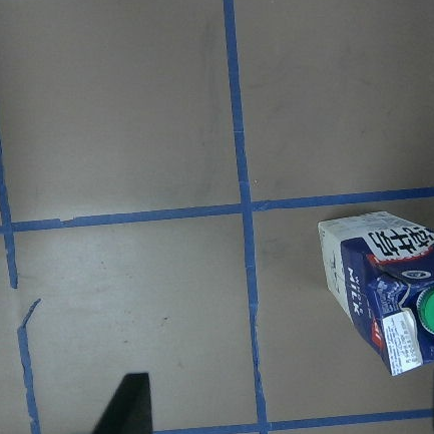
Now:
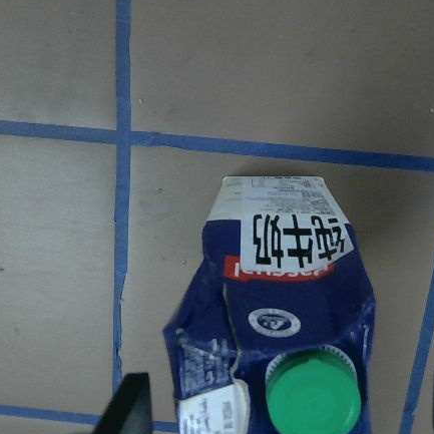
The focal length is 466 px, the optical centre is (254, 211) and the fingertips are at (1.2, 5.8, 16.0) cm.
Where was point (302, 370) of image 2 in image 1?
out of view
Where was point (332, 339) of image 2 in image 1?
out of view
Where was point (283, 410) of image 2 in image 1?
[433, 317]
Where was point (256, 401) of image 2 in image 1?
[416, 317]
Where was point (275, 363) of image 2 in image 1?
[422, 295]
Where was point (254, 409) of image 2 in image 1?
[416, 322]
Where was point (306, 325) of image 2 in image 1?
[433, 272]
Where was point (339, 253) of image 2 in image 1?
[431, 241]
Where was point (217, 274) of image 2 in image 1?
[368, 263]
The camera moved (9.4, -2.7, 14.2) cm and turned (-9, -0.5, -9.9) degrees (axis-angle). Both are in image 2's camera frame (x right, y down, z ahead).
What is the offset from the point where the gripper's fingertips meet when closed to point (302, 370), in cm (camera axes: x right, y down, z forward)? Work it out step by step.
Match in image 1: out of view, so can't triangulate
Depth ~ 14.9 cm
Right of the camera = (x - centre x) * depth / focal length = (302 - 254) * 14.9 / 466 = 1.5 cm
Down from the camera = (y - centre y) * depth / focal length = (370 - 211) * 14.9 / 466 = 5.1 cm
From the fingertips = (right, down, depth) - fingertips = (1.5, 5.1, 14.9) - (1.2, 5.8, 16.0) = (0.3, -0.7, -1.1) cm
Would the fingertips close on that exact spot? yes
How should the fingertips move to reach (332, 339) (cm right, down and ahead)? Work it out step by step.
Match in image 1: out of view, so can't triangulate
Depth ~ 15.1 cm
Right of the camera = (x - centre x) * depth / focal length = (332 - 254) * 15.1 / 466 = 2.5 cm
Down from the camera = (y - centre y) * depth / focal length = (339 - 211) * 15.1 / 466 = 4.1 cm
From the fingertips = (right, down, depth) - fingertips = (2.5, 4.1, 15.1) - (1.2, 5.8, 16.0) = (1.3, -1.7, -0.9) cm
Would the fingertips close on that exact spot? maybe
